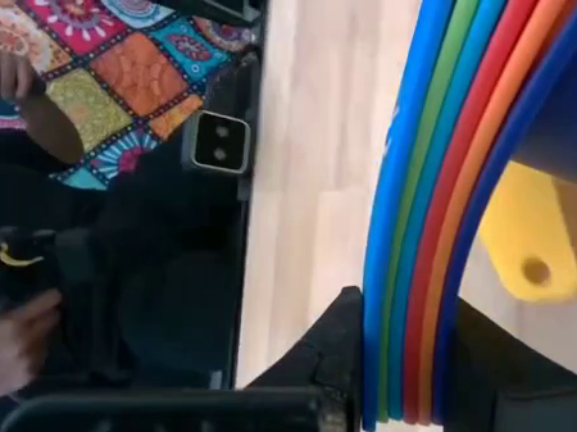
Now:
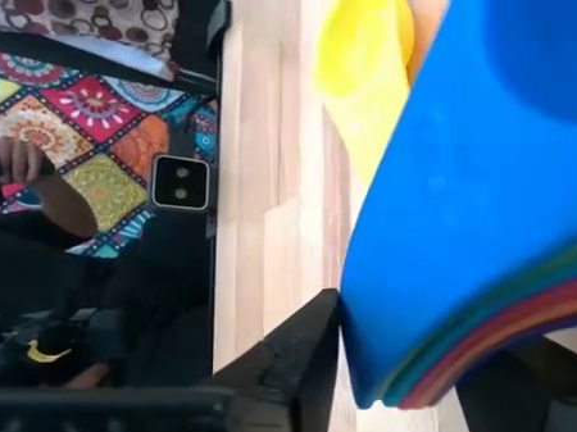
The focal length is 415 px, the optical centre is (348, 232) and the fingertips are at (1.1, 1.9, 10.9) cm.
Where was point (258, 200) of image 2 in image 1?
[310, 176]
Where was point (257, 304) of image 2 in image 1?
[301, 287]
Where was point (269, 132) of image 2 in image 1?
[331, 108]
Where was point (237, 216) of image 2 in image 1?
[281, 186]
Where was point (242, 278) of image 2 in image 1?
[284, 256]
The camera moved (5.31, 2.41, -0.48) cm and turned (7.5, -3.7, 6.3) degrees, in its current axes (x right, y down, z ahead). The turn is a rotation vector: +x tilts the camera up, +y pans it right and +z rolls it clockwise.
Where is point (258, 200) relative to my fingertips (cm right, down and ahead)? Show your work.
Same point in image 1: (310, 176)
Lens distortion: small
Without the rotation = (310, 176) rotated by (-7.5, 3.7, -6.3) degrees = (334, 234)
Parallax in x = 334 - 258 = 76 px
Pixels from centre = 334 - 348 = -14 px
Depth = (focal length * move right - pixels from centre * move ahead) / parallax = (415 * 5.31 - (-14) * (-0.48)) / 76 = (2203.65 - 6.72) / 76 = 2196.93 / 76 = 28.9 cm
Right of the camera = (x - centre x) * depth / focal length = (258 - 348) * 28.9 / 415 = -6.3 cm
Down from the camera = (y - centre y) * depth / focal length = (200 - 232) * 28.9 / 415 = -2.2 cm
Offset = (right, down, depth) - fingertips = (-6.3, -2.2, 28.9) - (1.1, 1.9, 10.9) = (-7.4, -4.1, 18.0) cm
Would the fingertips close on that exact spot? no
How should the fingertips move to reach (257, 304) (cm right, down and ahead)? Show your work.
Same point in image 1: (301, 287)
Lens distortion: small
Without the rotation = (301, 287) rotated by (-7.5, 3.7, -6.3) degrees = (337, 347)
Parallax in x = 337 - 257 = 80 px
Pixels from centre = 337 - 348 = -11 px
Depth = (focal length * move right - pixels from centre * move ahead) / parallax = (415 * 5.31 - (-11) * (-0.48)) / 80 = (2203.65 - 5.28) / 80 = 2198.37 / 80 = 27.5 cm
Right of the camera = (x - centre x) * depth / focal length = (257 - 348) * 27.5 / 415 = -6.0 cm
Down from the camera = (y - centre y) * depth / focal length = (304 - 232) * 27.5 / 415 = 4.8 cm
Offset = (right, down, depth) - fingertips = (-6.0, 4.8, 27.5) - (1.1, 1.9, 10.9) = (-7.1, 2.9, 16.6) cm
Would the fingertips close on that exact spot? no
